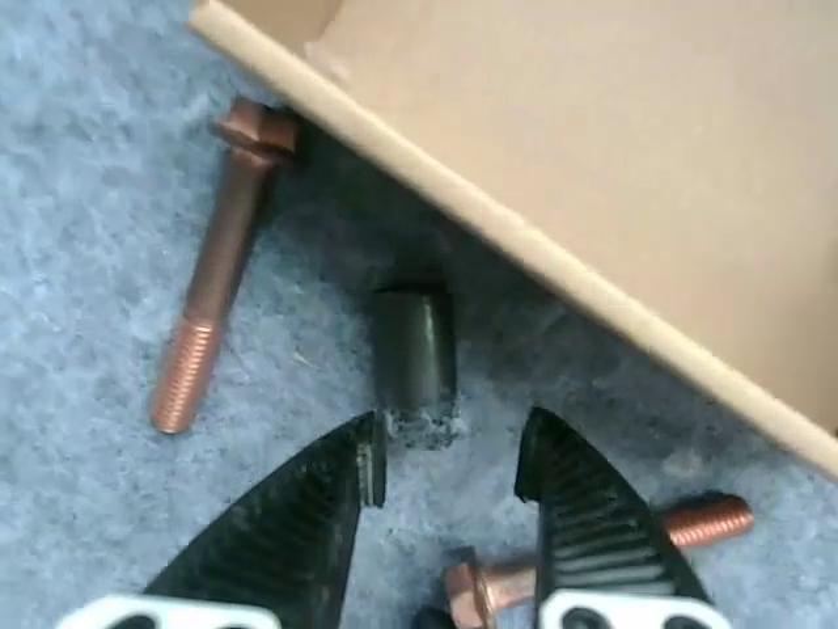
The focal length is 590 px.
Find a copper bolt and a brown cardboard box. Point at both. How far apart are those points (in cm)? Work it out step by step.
Copper bolt: pixel (259, 134), depth ~ 11.5 cm
Brown cardboard box: pixel (638, 147), depth ~ 12.9 cm
Gap in the image plane ~ 7.8 cm
Depth gap = 12.9 - 11.5 = 1.4 cm
Distance = sqrt(gap in the image plane**2 + depth gap**2) = sqrt(7.8**2 + 1.4**2) = 7.9 cm
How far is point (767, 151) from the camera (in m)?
0.130
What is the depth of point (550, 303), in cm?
13.6
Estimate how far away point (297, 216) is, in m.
0.132
